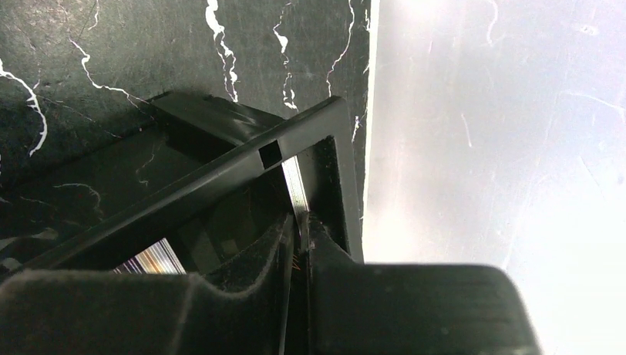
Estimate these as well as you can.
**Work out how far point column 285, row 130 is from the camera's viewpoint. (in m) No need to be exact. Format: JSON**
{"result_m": 0.10}

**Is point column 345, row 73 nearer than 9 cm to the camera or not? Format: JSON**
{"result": false}

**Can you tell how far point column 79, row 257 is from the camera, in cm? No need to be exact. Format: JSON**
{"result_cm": 7}

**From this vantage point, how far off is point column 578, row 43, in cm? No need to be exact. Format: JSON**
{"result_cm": 18}

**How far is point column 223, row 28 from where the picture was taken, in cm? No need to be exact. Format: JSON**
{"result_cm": 15}

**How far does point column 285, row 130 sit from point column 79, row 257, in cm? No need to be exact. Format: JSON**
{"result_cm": 6}

